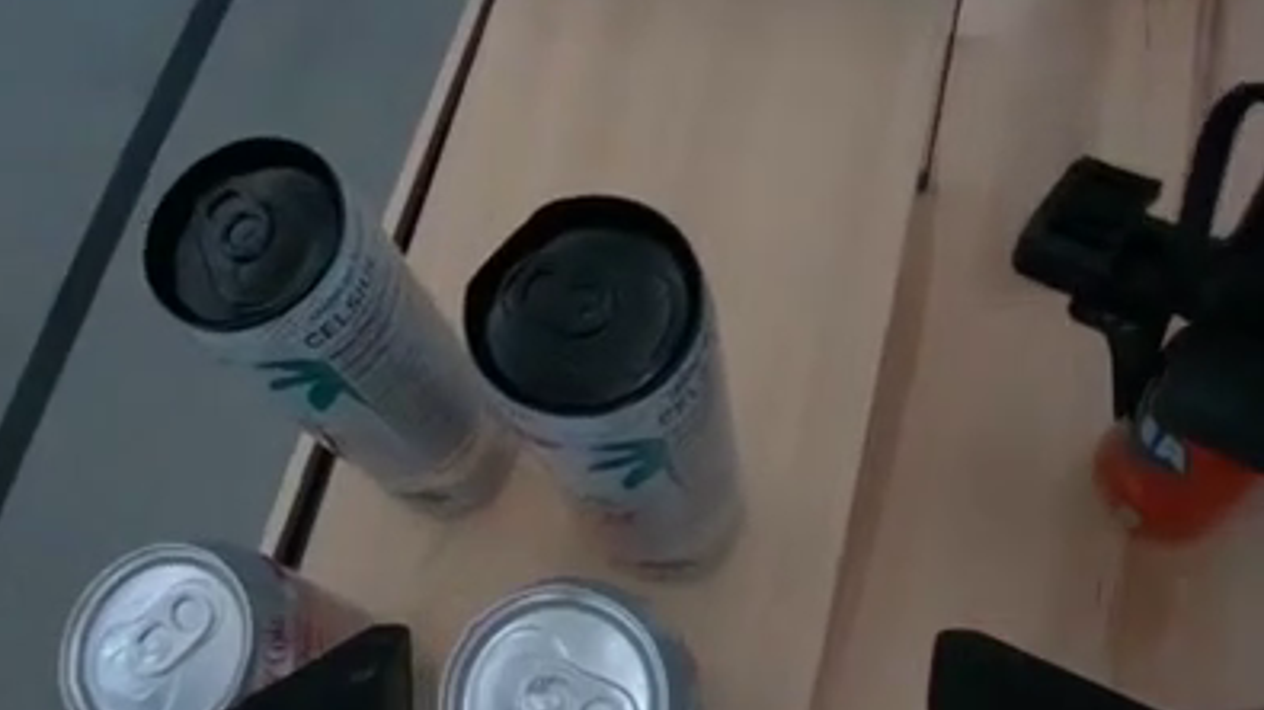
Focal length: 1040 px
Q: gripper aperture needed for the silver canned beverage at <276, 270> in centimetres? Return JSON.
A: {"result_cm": 4.9}
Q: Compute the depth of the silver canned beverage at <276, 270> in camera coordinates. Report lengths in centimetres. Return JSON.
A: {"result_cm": 25.2}
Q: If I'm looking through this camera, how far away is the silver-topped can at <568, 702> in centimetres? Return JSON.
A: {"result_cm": 23.5}
